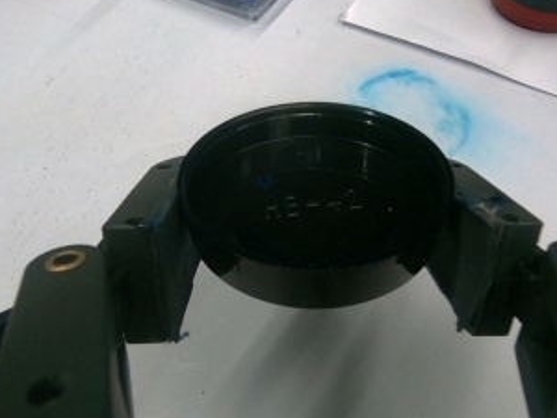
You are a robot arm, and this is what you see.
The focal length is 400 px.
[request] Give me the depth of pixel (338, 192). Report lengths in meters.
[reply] 0.102 m
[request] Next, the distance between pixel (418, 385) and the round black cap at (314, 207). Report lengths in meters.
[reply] 0.062 m
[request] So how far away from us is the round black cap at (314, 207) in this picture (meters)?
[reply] 0.100 m
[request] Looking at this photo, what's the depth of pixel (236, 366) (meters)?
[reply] 0.124 m
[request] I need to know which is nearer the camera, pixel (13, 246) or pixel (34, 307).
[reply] pixel (34, 307)
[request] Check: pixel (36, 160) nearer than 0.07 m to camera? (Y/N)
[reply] N
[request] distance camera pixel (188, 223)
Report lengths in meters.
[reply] 0.086 m
